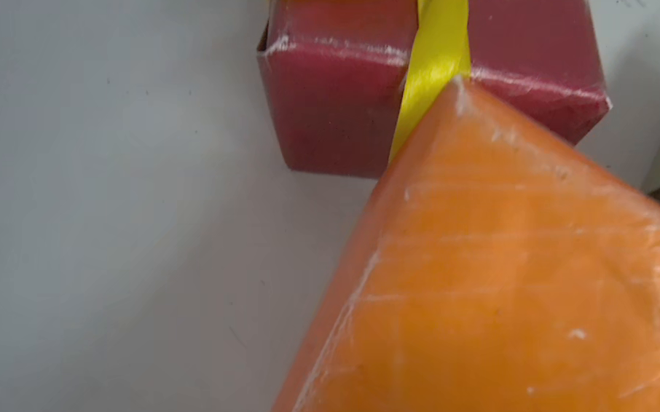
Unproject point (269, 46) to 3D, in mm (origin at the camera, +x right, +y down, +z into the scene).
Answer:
(-20, -54, 190)

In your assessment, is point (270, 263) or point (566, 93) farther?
point (270, 263)

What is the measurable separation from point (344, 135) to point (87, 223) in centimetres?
12.0

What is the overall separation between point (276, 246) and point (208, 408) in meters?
0.07

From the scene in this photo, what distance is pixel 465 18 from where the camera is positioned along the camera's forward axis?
0.19 metres

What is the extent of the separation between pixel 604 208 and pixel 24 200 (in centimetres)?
23.5

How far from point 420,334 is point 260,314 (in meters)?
0.13

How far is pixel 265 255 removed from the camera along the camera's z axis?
0.758 feet

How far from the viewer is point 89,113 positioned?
0.854ft

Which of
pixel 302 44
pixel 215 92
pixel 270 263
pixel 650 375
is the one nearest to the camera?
pixel 650 375

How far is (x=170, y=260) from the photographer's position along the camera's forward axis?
0.745 feet

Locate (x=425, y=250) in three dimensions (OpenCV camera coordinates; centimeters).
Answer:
(2.1, 1.0, 10.4)

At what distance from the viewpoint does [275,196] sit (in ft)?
0.81

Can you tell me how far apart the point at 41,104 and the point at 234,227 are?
0.364 feet

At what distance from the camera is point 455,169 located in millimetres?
104

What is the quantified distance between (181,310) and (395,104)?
0.12 meters

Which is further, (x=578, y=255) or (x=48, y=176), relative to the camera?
(x=48, y=176)

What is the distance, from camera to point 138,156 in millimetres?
250

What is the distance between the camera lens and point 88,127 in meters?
0.26

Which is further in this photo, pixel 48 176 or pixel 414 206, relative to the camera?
pixel 48 176

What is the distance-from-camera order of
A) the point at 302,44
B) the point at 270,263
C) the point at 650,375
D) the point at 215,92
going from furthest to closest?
1. the point at 215,92
2. the point at 270,263
3. the point at 302,44
4. the point at 650,375

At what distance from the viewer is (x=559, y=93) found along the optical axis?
19.2cm

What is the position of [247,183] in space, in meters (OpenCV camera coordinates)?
(-0.038, -0.008, 0.248)
